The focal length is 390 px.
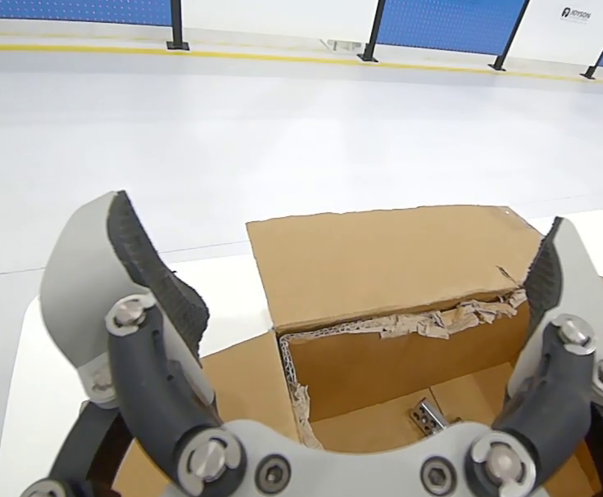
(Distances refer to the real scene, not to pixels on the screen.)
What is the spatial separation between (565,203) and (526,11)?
2321mm

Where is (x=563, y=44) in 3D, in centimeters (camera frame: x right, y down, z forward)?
(263.7, -205.2, 342.1)

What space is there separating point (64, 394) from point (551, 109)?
364.0cm

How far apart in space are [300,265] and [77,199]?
1.42 metres

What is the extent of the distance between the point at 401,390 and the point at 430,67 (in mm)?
3391

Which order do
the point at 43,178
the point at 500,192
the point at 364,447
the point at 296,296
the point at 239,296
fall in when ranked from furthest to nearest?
1. the point at 500,192
2. the point at 43,178
3. the point at 239,296
4. the point at 364,447
5. the point at 296,296

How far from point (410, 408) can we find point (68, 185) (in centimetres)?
148.3

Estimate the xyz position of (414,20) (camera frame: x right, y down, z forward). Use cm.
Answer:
(90.4, -185.9, 291.6)

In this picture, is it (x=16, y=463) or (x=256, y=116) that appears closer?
(x=16, y=463)

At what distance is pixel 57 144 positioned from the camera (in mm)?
1632

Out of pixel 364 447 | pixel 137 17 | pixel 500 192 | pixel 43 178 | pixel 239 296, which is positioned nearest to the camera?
pixel 364 447

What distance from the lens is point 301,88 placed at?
94.13 inches

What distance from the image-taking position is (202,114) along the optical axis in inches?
77.50

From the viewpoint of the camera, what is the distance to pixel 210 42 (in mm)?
2619

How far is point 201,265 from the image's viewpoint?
19.44 inches

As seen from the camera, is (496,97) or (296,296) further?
(496,97)

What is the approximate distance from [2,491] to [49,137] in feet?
5.51

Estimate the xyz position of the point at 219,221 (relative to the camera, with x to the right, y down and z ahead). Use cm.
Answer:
(-29.0, -9.9, 145.1)

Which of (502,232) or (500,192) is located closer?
(502,232)

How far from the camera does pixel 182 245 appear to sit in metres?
1.34

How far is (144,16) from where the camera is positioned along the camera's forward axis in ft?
7.83

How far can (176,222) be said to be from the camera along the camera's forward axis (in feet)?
4.64

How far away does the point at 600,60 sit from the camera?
367.3 centimetres
